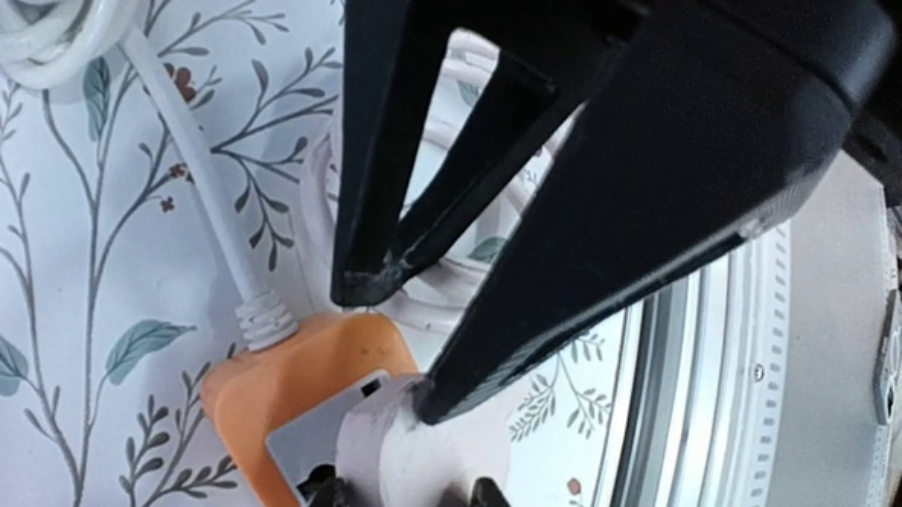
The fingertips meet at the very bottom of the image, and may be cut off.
[request] how far do my fingers have to go to hit the round white plug at <399, 462>, each way
[reply] 2 millimeters left, 13 millimeters up and 1 millimeter back.
